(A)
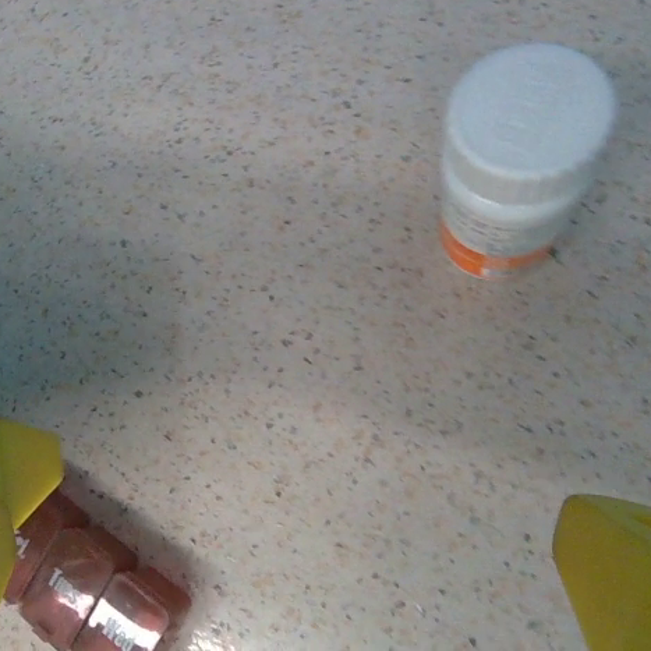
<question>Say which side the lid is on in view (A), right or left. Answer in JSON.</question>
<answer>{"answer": "right"}</answer>
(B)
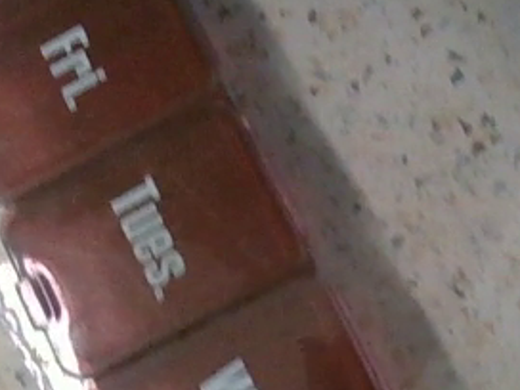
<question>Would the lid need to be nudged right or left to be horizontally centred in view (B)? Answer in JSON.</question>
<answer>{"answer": "right"}</answer>
